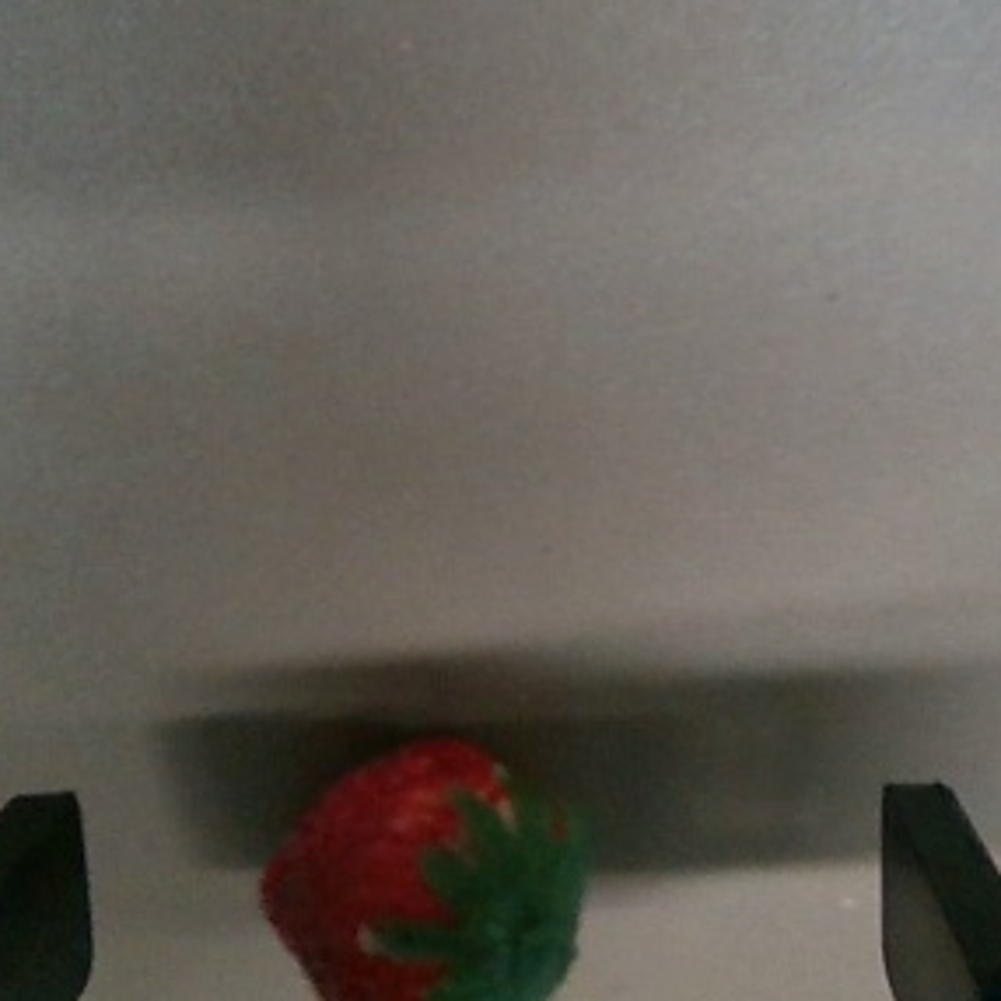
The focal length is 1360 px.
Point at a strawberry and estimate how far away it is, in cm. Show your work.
Position in the image: (421, 894)
Edge pixels: (315, 809), (551, 991)
Size in pixels = sqrt((551 - 315)^2 + (991 - 809)^2) = 298 px
Actual size ≈ 3.2 cm
Distance = focal length * actual size / size in pixels = 1360 * 3.2 / 298 = 14.6 cm
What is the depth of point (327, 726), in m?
0.157
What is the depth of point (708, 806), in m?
0.162
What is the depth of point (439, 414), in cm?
14.5
